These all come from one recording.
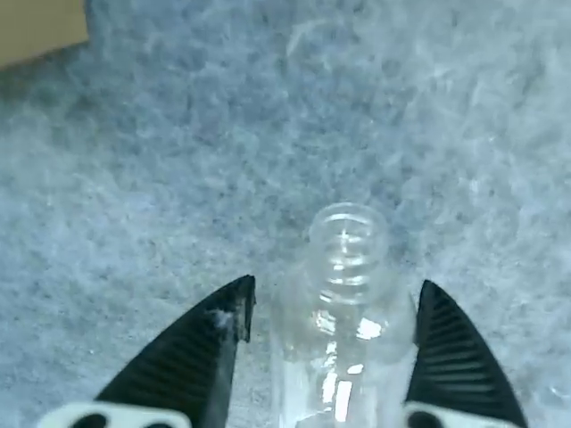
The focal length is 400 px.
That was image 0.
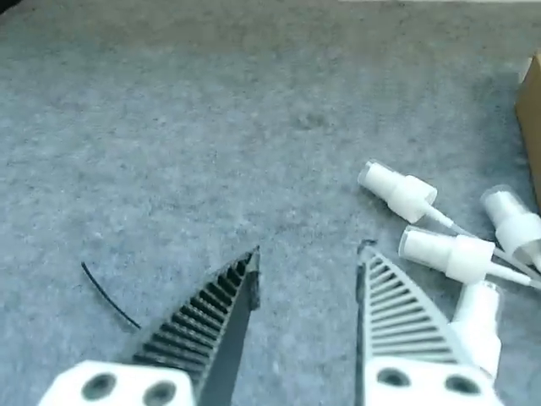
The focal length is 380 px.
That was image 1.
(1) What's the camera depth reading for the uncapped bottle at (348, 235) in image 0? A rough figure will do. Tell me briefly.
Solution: Estimated at 12 cm.
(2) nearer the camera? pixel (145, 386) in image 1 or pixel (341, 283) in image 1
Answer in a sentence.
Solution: Pixel (145, 386) in image 1 is in front.
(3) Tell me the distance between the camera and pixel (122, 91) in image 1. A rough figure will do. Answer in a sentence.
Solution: The camera is 33 cm from pixel (122, 91) in image 1.
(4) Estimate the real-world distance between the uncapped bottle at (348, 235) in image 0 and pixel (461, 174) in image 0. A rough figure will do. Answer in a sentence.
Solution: It's about 4 cm.
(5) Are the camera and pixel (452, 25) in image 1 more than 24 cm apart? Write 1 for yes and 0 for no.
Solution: 1
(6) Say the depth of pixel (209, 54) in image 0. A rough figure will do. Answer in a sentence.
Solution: That's 10 cm.
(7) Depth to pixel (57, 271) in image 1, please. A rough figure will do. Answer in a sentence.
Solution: It's 23 cm away.
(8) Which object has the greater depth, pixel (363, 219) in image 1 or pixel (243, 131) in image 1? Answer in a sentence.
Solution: Pixel (243, 131) in image 1 is further away.
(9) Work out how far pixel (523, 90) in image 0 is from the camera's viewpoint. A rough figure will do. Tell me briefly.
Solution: Looks like 10 cm.
